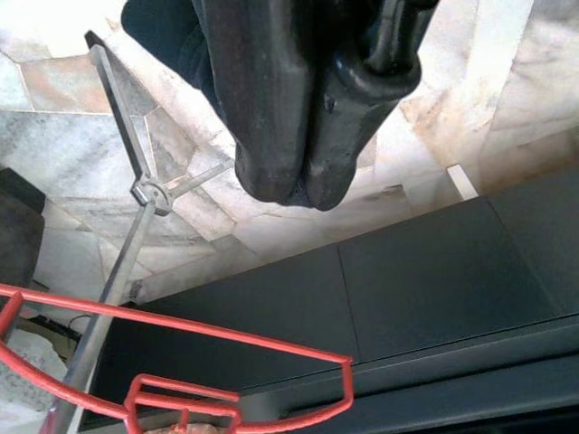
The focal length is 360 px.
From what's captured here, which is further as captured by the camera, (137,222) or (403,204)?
(403,204)

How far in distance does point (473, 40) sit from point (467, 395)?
0.676 m

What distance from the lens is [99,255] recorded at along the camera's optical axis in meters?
1.137

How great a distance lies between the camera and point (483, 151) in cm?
90.2

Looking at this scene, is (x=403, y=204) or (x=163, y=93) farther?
(x=403, y=204)

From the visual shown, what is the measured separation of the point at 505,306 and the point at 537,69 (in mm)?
533

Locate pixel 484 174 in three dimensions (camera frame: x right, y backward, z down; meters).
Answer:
(0.519, -0.954, -0.124)

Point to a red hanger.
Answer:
(183, 323)

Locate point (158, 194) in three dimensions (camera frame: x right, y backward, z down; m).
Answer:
(-0.215, -0.591, -0.044)

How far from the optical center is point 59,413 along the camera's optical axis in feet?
1.048

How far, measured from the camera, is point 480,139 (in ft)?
2.885

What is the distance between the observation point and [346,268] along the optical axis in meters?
0.779

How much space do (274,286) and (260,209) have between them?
27.0 centimetres

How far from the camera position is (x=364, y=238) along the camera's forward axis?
0.814 metres

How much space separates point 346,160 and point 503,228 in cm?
73.1

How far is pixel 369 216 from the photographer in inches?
41.36

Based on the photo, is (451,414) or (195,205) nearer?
(451,414)

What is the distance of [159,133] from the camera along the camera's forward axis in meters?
0.821
